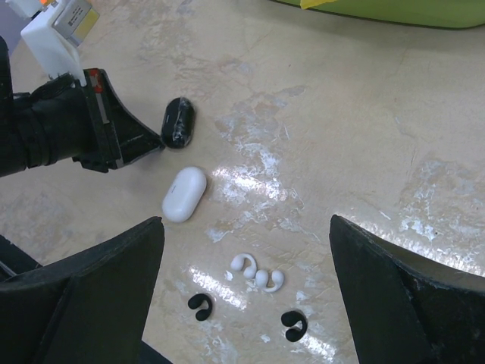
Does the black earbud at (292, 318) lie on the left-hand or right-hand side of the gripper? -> right
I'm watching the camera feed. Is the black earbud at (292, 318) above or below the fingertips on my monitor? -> below
